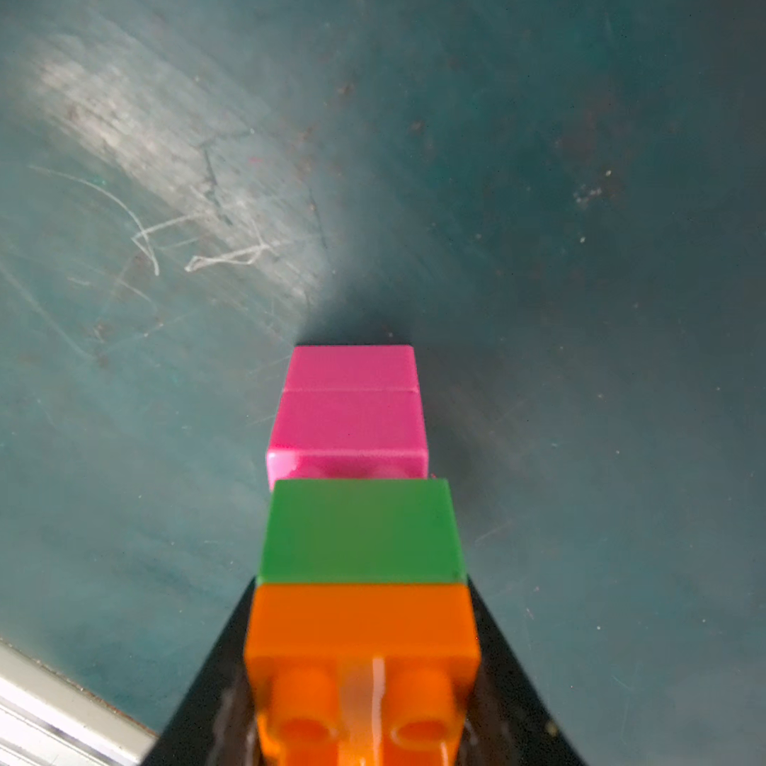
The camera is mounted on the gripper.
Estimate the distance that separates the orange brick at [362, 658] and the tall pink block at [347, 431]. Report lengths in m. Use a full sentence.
The distance of the orange brick at [362, 658] from the tall pink block at [347, 431] is about 0.039 meters.

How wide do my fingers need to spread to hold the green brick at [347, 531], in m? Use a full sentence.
Edge to edge, the green brick at [347, 531] spans 0.017 meters.

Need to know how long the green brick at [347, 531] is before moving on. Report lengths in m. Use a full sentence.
The real-world length of the green brick at [347, 531] comes to approximately 0.032 meters.

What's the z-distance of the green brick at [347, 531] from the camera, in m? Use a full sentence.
The camera's distance to the green brick at [347, 531] comes out to 0.080 meters.

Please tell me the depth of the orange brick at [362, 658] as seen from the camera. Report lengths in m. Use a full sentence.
Judging by eye, the orange brick at [362, 658] is 0.067 meters from the camera.

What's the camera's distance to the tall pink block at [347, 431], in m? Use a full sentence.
Looking through the camera, the tall pink block at [347, 431] is about 0.098 meters away.

